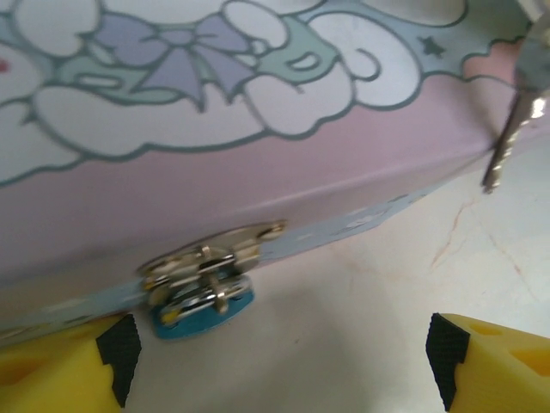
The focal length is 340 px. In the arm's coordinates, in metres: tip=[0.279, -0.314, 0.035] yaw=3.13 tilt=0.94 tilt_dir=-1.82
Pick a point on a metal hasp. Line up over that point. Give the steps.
Metal hasp: at (531, 73)
Going straight down, the gripper lands at: (266, 334)
Error right in the image ~ 0.027 m
Error up in the image ~ 0.037 m
Image right, in the arm's axes = (cos(yaw), sin(yaw)) = (cos(3.13), sin(3.13)) = (-1.000, 0.012)
Image up, in the arm's axes = (-sin(yaw), cos(yaw)) = (-0.012, -1.000)
Move = error right * image right + error up * image up = 0.027 * (-1.000, 0.012) + 0.037 * (-0.012, -1.000) = (-0.027, -0.037) m
Target = tip + move = (0.279, -0.314) + (-0.027, -0.037) = (0.252, -0.351) m
Length of the move = sqrt((-0.027)**2 + (-0.037)**2) = 0.046 m
Lined up before the move (within 0.02 m)? 0.046 >= 0.02, so no
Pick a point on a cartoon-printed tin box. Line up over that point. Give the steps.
Cartoon-printed tin box: at (312, 141)
Going straight down, the gripper lands at: (266, 334)
Error right in the image ~ -0.012 m (as if seen from straight overhead; perspective puts the point's pixel right of the landing spot)
Error up in the image ~ 0.022 m
Image right, in the arm's axes = (cos(yaw), sin(yaw)) = (cos(3.13), sin(3.13)) = (-1.000, 0.012)
Image up, in the arm's axes = (-sin(yaw), cos(yaw)) = (-0.012, -1.000)
Move = error right * image right + error up * image up = -0.012 * (-1.000, 0.012) + 0.022 * (-0.012, -1.000) = (0.012, -0.022) m
Target = tip + move = (0.279, -0.314) + (0.012, -0.022) = (0.291, -0.336) m
Length of the move = sqrt(0.012**2 + (-0.022)**2) = 0.025 m
Lined up before the move (within 0.02 m)? 0.025 >= 0.02, so no
